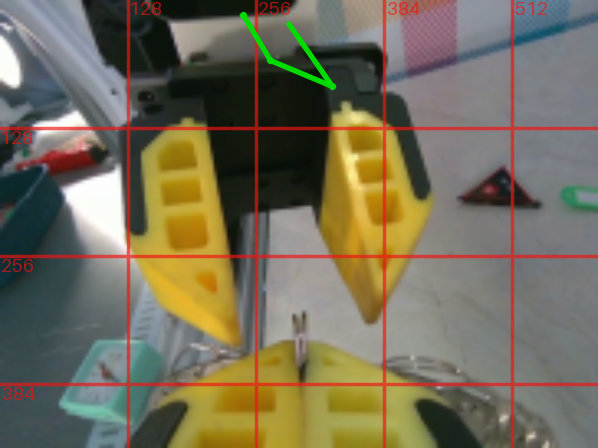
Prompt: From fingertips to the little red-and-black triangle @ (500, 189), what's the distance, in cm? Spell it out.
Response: thirty-three centimetres

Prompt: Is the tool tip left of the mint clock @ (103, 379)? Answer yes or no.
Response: no

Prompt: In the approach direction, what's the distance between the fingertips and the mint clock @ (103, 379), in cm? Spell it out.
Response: fifteen centimetres

